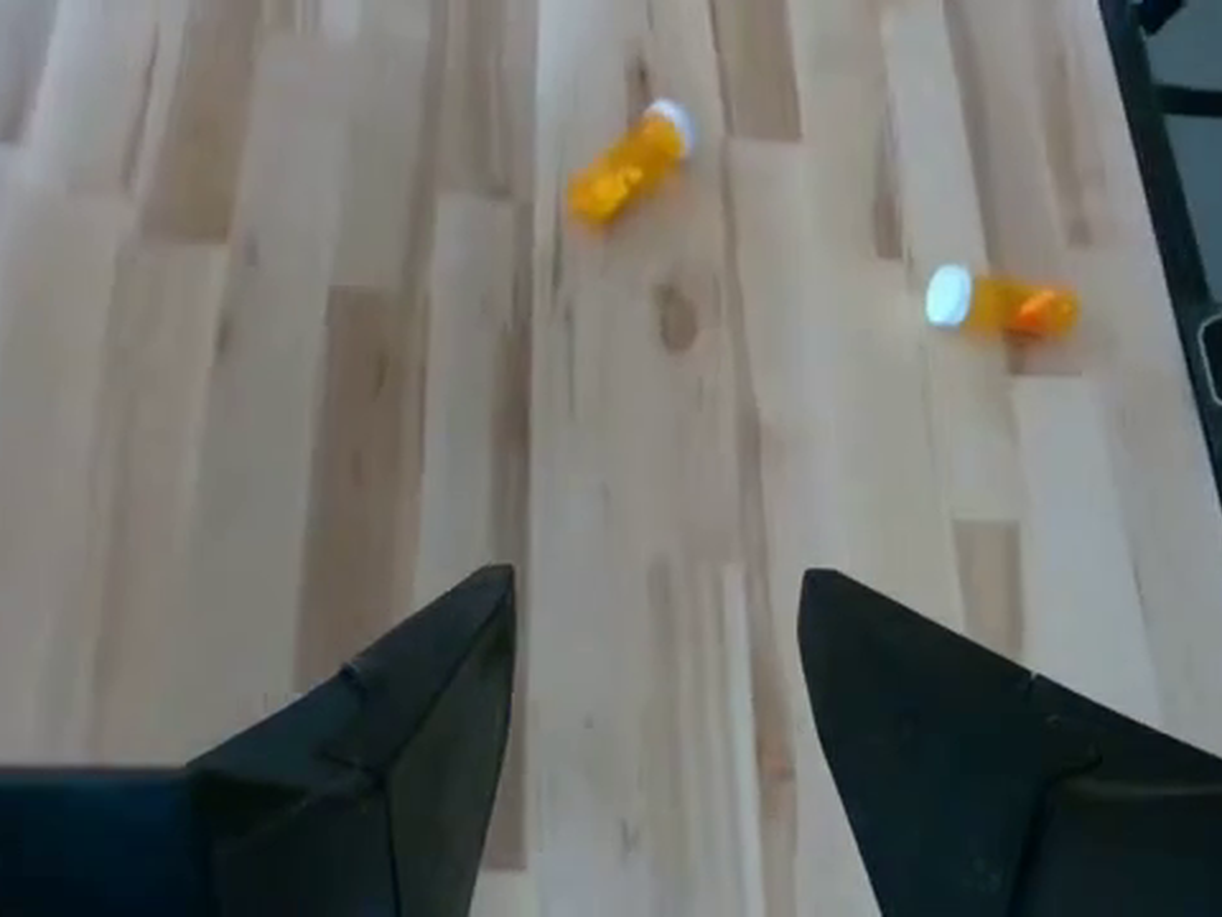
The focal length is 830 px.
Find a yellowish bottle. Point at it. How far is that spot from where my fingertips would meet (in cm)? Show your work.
Where the fingertips would meet: at (675, 609), depth ≈ 11.0 cm
Yellowish bottle: at (653, 151), depth ≈ 37.7 cm
Ahead = object depth − fingertip depth = 37.7 − 11.0 = 26.7 cm
Right of the fingertips ≈ 1.5 cm
Down from the fingertips ≈ -16.3 cm
Straight-line distance = √(ahead² + right² + down²) = √(26.7² + 1.5² + (-16.3)²) = 31.3 cm
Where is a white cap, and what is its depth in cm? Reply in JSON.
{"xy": [953, 278], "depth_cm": 37.1}
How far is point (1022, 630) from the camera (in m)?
0.34
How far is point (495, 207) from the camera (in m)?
0.38
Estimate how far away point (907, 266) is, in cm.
39.1
